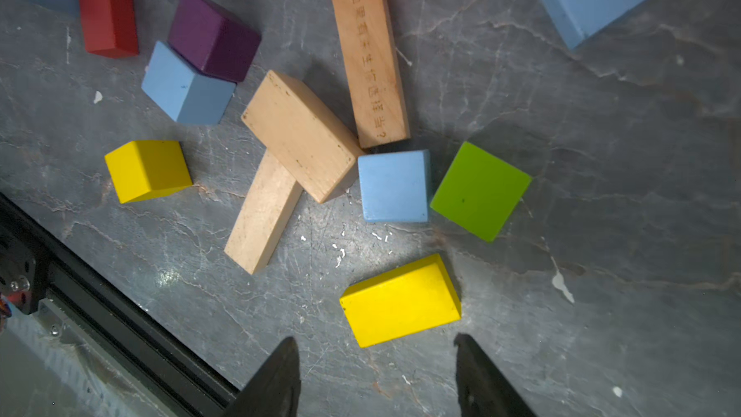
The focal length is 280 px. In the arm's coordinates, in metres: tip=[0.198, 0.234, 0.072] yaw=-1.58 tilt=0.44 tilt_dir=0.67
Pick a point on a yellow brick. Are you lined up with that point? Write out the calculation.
Yellow brick: at (399, 301)
Where the gripper would land: (406, 282)
Error right in the picture ≈ -0.003 m
Error up in the picture ≈ -0.010 m
Picture right, in the arm's axes = (cos(yaw), sin(yaw)) = (cos(-1.58), sin(-1.58)) = (-0.009, -1.000)
Picture up, in the arm's axes = (-sin(yaw), cos(yaw)) = (1.000, -0.009)
Move = error right × picture right + error up × picture up = -0.003 × (-0.009, -1.000) + (-0.010) × (1.000, -0.009) = (-0.010, 0.003) m
Goal = tip + move = (0.198, 0.234) + (-0.010, 0.003) = (0.188, 0.237) m
Distance to move = √((-0.010)² + 0.003²) = 0.010 m
Lined up (within 0.02 m)? 0.010 < 0.02, so yes
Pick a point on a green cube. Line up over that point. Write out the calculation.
Green cube: at (479, 191)
Where the gripper would land: (406, 282)
Error right in the picture ≈ 0.033 m
Error up in the picture ≈ 0.048 m
Picture right, in the arm's axes = (cos(yaw), sin(yaw)) = (cos(-1.58), sin(-1.58)) = (-0.009, -1.000)
Picture up, in the arm's axes = (-sin(yaw), cos(yaw)) = (1.000, -0.009)
Move = error right × picture right + error up × picture up = 0.033 × (-0.009, -1.000) + 0.048 × (1.000, -0.009) = (0.048, -0.033) m
Goal = tip + move = (0.198, 0.234) + (0.048, -0.033) = (0.246, 0.201) m
Distance to move = √(0.048² + (-0.033)²) = 0.058 m
Lined up to begin with (within 0.02 m)? 0.058 ≥ 0.02, so no
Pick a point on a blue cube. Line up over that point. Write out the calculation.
Blue cube: at (393, 185)
Where the gripper would land: (406, 282)
Error right in the picture ≈ -0.003 m
Error up in the picture ≈ 0.049 m
Picture right, in the arm's axes = (cos(yaw), sin(yaw)) = (cos(-1.58), sin(-1.58)) = (-0.009, -1.000)
Picture up, in the arm's axes = (-sin(yaw), cos(yaw)) = (1.000, -0.009)
Move = error right × picture right + error up × picture up = -0.003 × (-0.009, -1.000) + 0.049 × (1.000, -0.009) = (0.049, 0.003) m
Goal = tip + move = (0.198, 0.234) + (0.049, 0.003) = (0.247, 0.237) m
Distance to move = √(0.049² + 0.003²) = 0.049 m
Lined up to begin with (within 0.02 m)? 0.049 ≥ 0.02, so no
